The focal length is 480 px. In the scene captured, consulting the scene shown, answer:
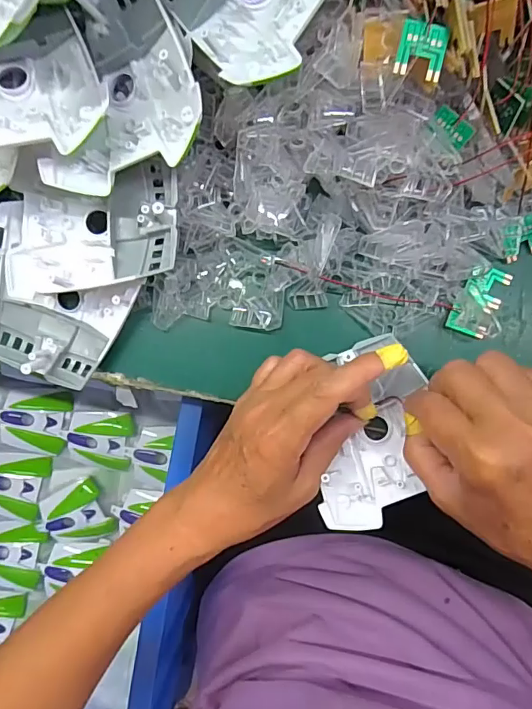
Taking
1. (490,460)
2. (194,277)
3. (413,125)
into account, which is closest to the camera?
(490,460)

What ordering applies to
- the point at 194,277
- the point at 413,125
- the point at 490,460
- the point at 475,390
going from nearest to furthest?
the point at 490,460 < the point at 475,390 < the point at 413,125 < the point at 194,277

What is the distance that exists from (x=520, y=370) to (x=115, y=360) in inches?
9.89

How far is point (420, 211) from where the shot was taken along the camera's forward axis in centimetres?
30.3

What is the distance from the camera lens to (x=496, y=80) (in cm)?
27.0

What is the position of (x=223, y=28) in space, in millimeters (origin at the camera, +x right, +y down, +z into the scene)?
(-24, -181, 268)

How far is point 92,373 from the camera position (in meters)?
0.33

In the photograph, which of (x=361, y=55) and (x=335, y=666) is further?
(x=335, y=666)

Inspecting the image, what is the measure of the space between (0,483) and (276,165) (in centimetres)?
62.5

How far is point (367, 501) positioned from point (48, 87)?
0.31m

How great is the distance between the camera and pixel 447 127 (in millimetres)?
278

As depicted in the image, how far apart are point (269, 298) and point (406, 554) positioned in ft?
0.82

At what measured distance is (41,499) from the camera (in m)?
0.69

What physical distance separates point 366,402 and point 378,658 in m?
0.18

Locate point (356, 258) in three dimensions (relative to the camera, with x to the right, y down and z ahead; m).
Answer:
(0.060, -0.064, 0.318)

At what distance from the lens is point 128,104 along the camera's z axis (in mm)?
278

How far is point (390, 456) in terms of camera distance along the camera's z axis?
317 mm

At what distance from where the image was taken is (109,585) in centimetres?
28.5

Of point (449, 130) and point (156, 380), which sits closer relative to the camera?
point (449, 130)

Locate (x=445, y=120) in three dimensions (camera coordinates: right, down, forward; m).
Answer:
(0.103, -0.134, 0.277)

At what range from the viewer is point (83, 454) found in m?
0.70

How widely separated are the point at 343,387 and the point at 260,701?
0.23 m
